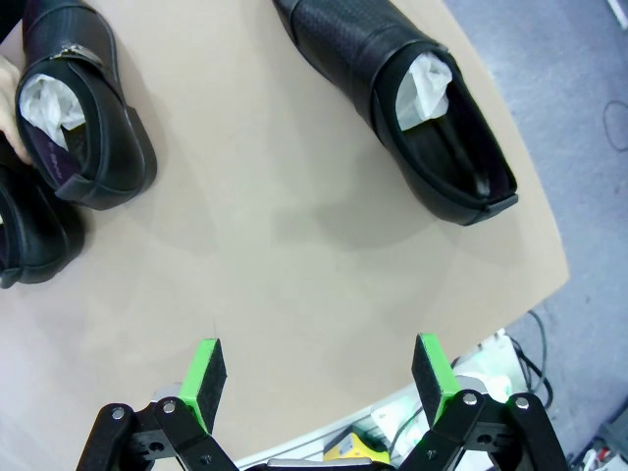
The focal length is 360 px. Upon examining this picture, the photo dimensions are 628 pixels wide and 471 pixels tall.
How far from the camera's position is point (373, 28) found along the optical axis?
19.6cm

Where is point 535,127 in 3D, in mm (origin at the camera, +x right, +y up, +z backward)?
(839, 439, -1119)

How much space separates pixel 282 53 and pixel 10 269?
0.29m

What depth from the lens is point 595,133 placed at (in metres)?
1.11

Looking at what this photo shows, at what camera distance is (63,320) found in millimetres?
332

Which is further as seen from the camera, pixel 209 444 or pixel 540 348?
pixel 540 348

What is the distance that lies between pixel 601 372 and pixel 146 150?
2119 millimetres

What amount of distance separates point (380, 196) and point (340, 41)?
0.14 m

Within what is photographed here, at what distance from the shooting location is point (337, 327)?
329 mm

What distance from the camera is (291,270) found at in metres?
0.32

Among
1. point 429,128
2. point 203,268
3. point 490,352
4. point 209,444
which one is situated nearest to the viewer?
point 209,444

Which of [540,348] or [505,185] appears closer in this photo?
[505,185]

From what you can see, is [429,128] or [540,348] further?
[540,348]

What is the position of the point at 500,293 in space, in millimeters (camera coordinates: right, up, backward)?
(188, -51, -322)

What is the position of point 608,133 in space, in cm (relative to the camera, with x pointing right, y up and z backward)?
(127.8, 47.2, -110.5)

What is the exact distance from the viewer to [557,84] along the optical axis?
107.8 cm

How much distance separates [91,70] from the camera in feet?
0.70

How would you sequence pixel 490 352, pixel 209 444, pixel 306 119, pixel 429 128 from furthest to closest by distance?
pixel 490 352, pixel 306 119, pixel 429 128, pixel 209 444

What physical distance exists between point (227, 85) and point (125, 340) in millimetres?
277

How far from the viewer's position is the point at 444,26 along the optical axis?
26.2 centimetres

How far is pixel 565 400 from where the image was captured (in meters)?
1.38

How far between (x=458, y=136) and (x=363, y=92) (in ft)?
0.28

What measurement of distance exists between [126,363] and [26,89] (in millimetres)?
295
